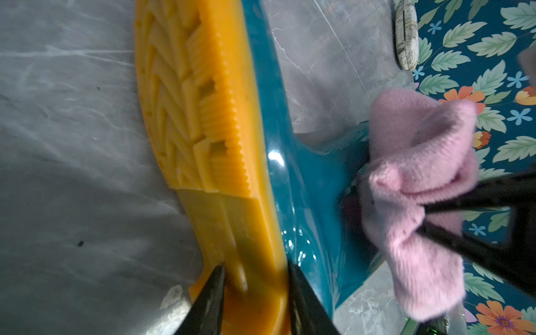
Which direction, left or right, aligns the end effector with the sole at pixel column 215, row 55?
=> Left, I think.
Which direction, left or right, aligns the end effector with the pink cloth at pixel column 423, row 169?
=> Right, I think.
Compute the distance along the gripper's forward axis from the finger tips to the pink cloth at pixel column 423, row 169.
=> Looks like 4.5cm.
